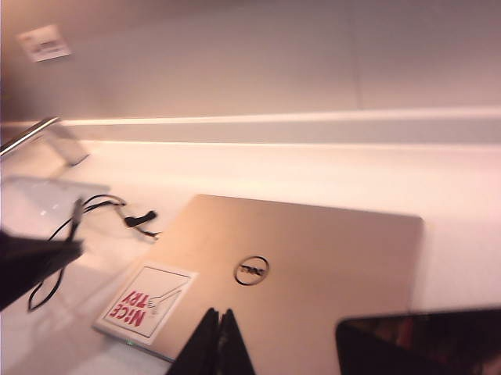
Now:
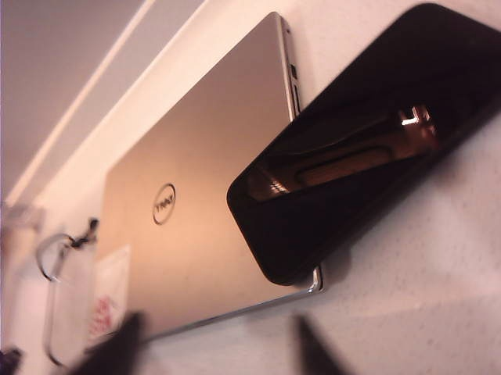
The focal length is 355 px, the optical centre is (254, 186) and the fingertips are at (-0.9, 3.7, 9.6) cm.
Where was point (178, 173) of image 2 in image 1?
[279, 259]
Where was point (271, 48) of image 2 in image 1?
[409, 242]
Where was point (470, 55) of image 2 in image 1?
out of view
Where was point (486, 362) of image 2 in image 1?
out of view
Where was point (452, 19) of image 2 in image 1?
out of view
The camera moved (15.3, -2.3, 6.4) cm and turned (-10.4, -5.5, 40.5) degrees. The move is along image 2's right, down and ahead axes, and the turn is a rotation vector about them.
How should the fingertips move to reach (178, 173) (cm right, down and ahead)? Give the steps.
In image 1: (279, 259)
Lens distortion: small
Without the rotation = (279, 259) rotated by (10.4, 5.5, -40.5) degrees = (330, 154)
Shift in x = 330 - 178 = 152 px
Pixels from centre = 330 - 254 = 76 px
Depth = (focal length * move right - pixels from centre * move ahead) / shift = (355 * 15.3 - 76 * 6.4) / 152 = (5431.5 - 486.4) / 152 = 4945.1 / 152 = 32.5 cm
Right of the camera = (x - centre x) * depth / focal length = (178 - 254) * 32.5 / 355 = -7.0 cm
Down from the camera = (y - centre y) * depth / focal length = (173 - 186) * 32.5 / 355 = -1.2 cm
From the fingertips = (right, down, depth) - fingertips = (-7.0, -1.2, 32.5) - (-0.9, 3.7, 9.6) = (-6.1, -4.9, 22.9) cm
Between the fingers? no
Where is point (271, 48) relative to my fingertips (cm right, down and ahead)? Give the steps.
In image 1: (409, 242)
Lens distortion: small
Without the rotation = (409, 242) rotated by (10.4, 5.5, -40.5) degrees = (428, 50)
Shift in x = 428 - 271 = 157 px
Pixels from centre = 428 - 254 = 174 px
Depth = (focal length * move right - pixels from centre * move ahead) / shift = (355 * 15.3 - 174 * 6.4) / 157 = (5431.5 - 1113.6) / 157 = 4317.9 / 157 = 27.5 cm
Right of the camera = (x - centre x) * depth / focal length = (271 - 254) * 27.5 / 355 = 1.3 cm
Down from the camera = (y - centre y) * depth / focal length = (48 - 186) * 27.5 / 355 = -10.7 cm
From the fingertips = (right, down, depth) - fingertips = (1.3, -10.7, 27.5) - (-0.9, 3.7, 9.6) = (2.2, -14.4, 17.9) cm
Between the fingers? no
